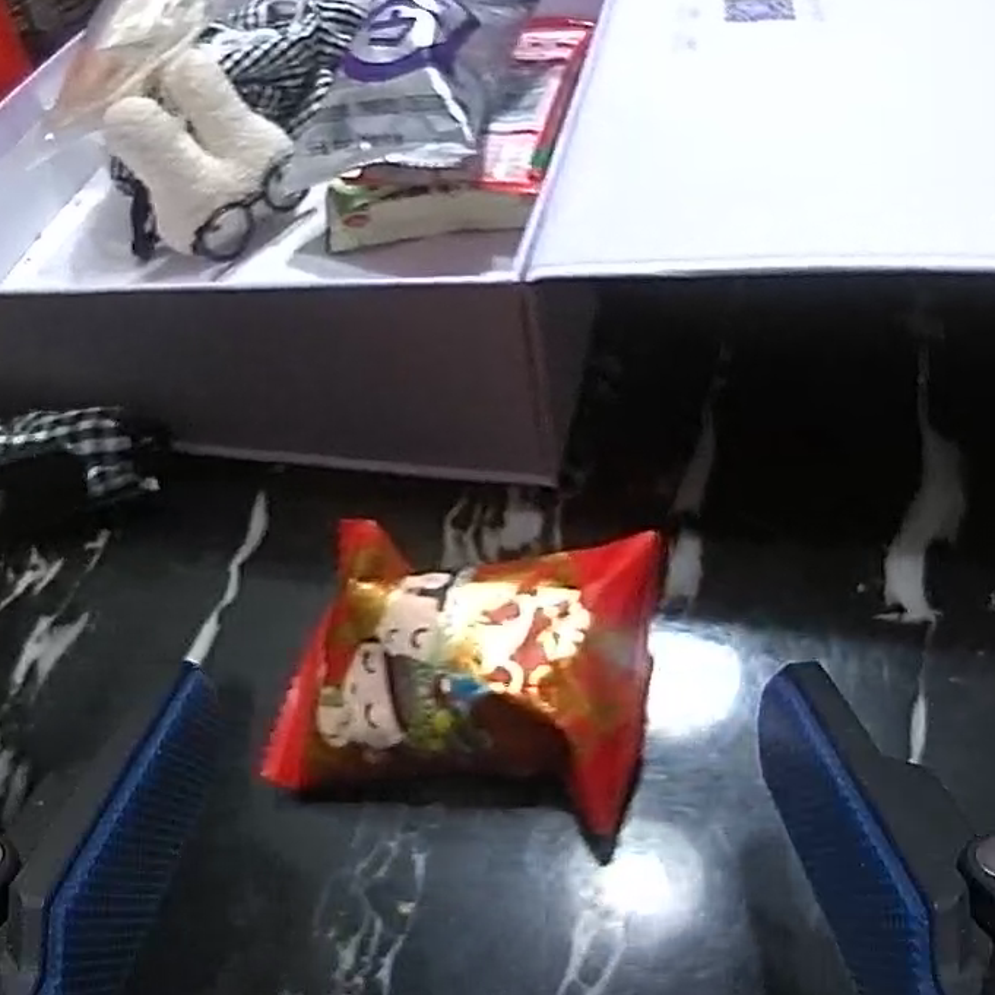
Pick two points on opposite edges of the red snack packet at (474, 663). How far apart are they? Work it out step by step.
True span ≈ 6.0 cm
Edges: (316, 632), (647, 698)
Span in the image = sqrt((647 - 316)^2 + (698 - 632)^2) = 338 px
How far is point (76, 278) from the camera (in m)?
0.29
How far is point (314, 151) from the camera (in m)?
0.25
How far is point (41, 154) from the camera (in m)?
0.31
